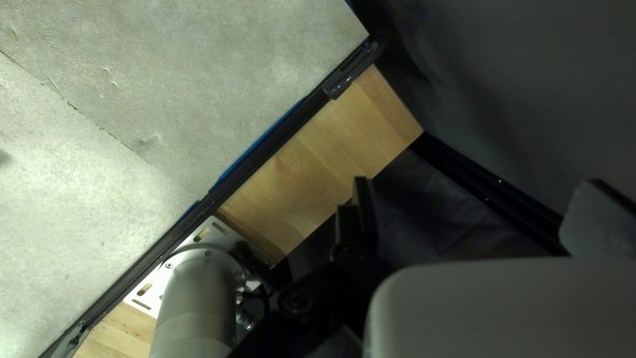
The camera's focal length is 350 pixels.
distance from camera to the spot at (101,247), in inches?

18.6 inches

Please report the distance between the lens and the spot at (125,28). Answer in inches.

14.9 inches

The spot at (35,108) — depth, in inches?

15.4 inches

